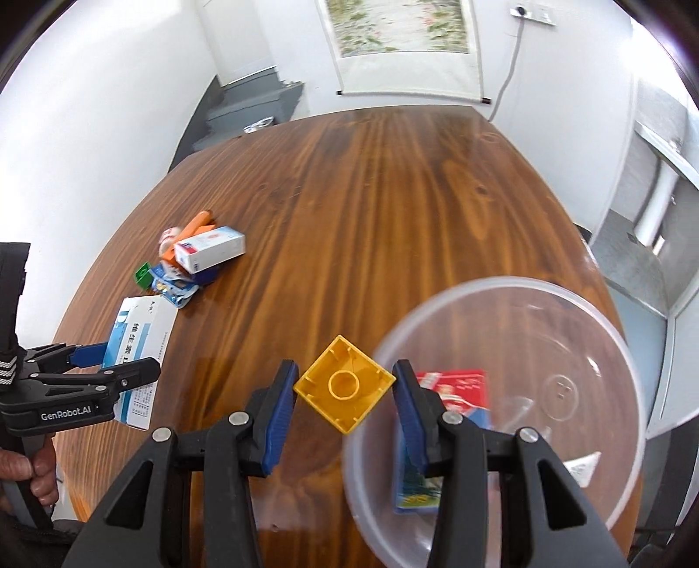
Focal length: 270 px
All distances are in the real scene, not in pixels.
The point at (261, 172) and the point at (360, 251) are 32.1 centimeters apart.
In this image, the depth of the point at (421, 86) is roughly 88.5 centimeters.
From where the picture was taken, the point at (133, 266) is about 38.2 centimeters away.
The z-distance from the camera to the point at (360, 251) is 27.2 centimeters.
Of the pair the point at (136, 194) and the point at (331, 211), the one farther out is the point at (136, 194).
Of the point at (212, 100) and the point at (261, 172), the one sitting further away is the point at (212, 100).
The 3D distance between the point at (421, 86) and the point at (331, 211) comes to 106.6 centimeters.
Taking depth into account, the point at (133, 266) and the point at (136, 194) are 149.7 centimeters apart.
